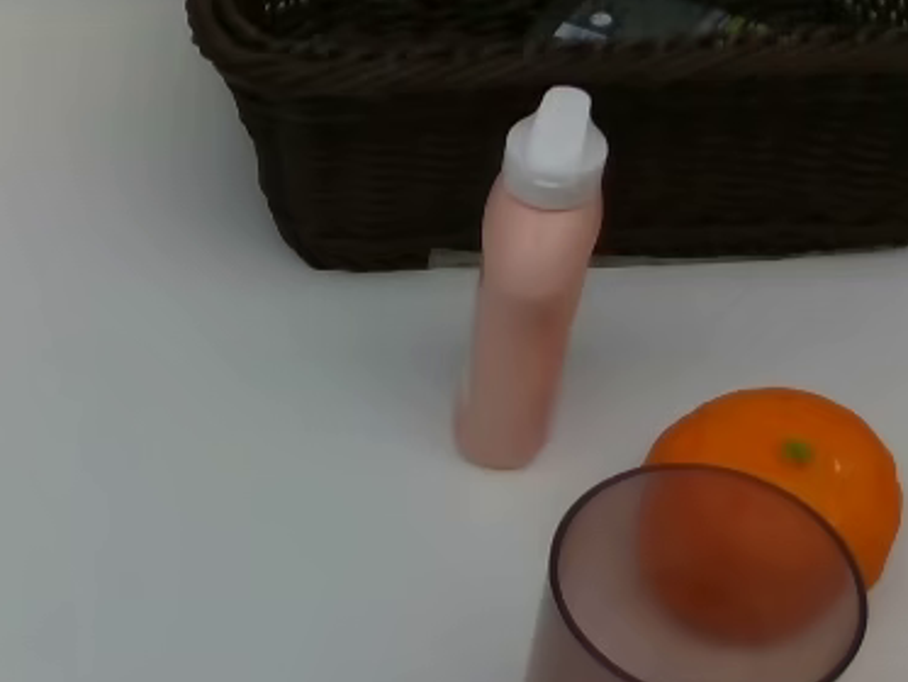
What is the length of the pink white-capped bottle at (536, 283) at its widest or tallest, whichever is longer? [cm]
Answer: Lengthwise, the pink white-capped bottle at (536, 283) comes in at around 12.5 cm.
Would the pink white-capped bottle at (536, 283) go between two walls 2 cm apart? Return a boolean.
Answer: false
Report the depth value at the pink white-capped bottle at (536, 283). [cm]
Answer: From the viewpoint of this photo, the pink white-capped bottle at (536, 283) is 42.6 cm away.
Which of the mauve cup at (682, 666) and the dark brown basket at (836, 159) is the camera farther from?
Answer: Ranking the mauve cup at (682, 666) and the dark brown basket at (836, 159) by depth, the farther comes out as the dark brown basket.
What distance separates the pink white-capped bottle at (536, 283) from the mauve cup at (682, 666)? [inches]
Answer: As the crow flies, the pink white-capped bottle at (536, 283) to the mauve cup at (682, 666) is 4.6 in.
